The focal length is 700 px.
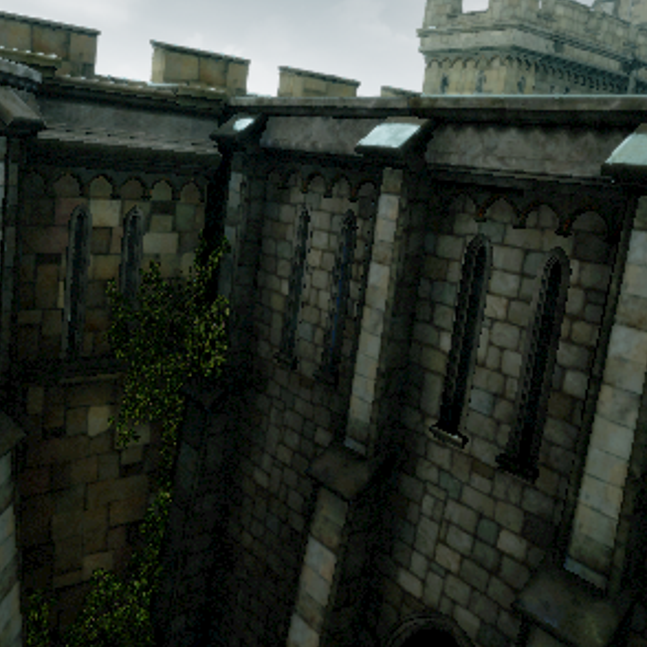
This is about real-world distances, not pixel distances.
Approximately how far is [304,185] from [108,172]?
124 inches

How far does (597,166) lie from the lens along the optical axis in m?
7.62

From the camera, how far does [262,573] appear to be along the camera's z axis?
39.9 ft

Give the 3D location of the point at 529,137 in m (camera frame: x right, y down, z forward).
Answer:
(2.23, -2.11, 8.15)

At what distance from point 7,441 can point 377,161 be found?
20.3 ft

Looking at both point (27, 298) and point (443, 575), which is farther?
point (27, 298)

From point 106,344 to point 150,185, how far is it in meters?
2.79

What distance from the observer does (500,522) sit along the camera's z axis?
9080 millimetres

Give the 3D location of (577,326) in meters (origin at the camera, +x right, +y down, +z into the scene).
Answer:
(2.67, -0.02, 8.21)

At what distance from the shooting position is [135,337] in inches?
470

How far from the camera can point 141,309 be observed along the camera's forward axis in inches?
457

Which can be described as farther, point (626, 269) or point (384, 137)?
point (384, 137)

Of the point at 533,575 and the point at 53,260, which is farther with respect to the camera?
the point at 53,260

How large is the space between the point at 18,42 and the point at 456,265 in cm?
940

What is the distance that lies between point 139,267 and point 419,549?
6.04m

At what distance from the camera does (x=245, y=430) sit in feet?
41.1

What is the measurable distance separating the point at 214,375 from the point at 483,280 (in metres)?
5.31

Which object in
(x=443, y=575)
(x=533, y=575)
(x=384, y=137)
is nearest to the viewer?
(x=533, y=575)

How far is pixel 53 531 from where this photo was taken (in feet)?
37.8

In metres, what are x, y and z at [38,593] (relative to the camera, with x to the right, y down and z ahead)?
(-4.72, 4.39, 11.44)

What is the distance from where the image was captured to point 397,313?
9.52 meters

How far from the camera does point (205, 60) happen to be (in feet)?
50.4

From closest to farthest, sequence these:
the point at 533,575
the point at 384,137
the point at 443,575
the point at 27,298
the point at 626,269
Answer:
the point at 626,269
the point at 533,575
the point at 384,137
the point at 443,575
the point at 27,298
